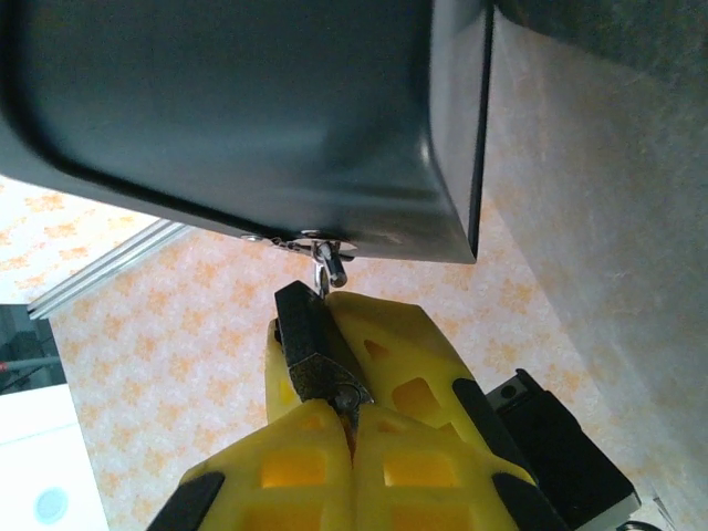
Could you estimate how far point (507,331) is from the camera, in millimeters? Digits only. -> 660
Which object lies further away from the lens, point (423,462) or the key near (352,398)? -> key near (352,398)
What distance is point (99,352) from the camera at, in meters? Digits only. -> 0.897
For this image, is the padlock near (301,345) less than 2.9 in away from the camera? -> No.
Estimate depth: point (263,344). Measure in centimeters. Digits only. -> 78.6
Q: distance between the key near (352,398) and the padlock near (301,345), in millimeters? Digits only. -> 16
